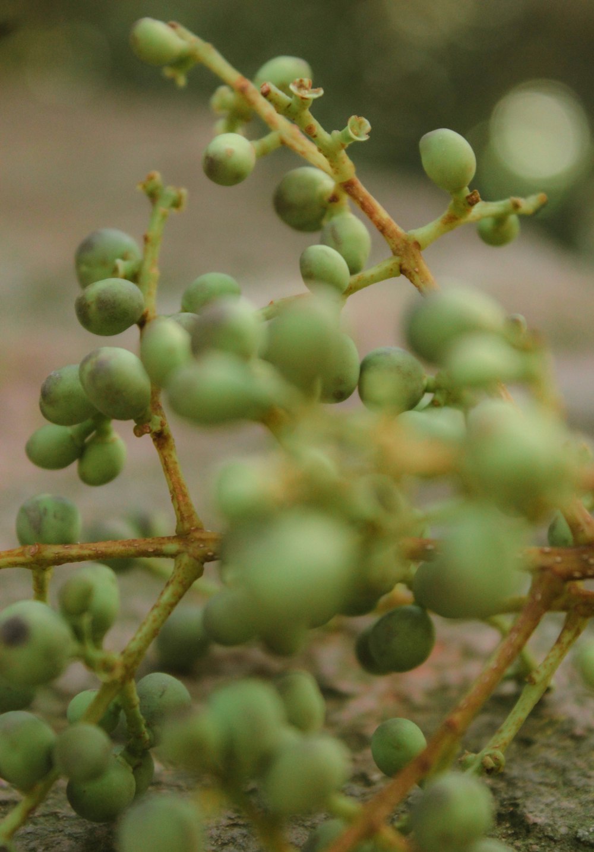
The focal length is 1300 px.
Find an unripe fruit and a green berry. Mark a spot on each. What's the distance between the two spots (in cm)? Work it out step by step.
Unripe fruit: at (472, 566), depth ≈ 12.2 cm
Green berry: at (517, 458), depth ≈ 12.1 cm
Gap across the image ≈ 1.1 cm
Depth gap = 12.2 − 12.1 = 0.1 cm
Straight-line distance = √(gap across the image² + depth gap²) = √(1.1² + 0.1²) = 1.1 cm
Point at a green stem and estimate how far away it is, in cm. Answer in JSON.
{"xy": [529, 695], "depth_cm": 15.9}
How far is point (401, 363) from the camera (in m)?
0.164
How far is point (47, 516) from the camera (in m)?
0.174
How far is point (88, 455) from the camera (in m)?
0.186
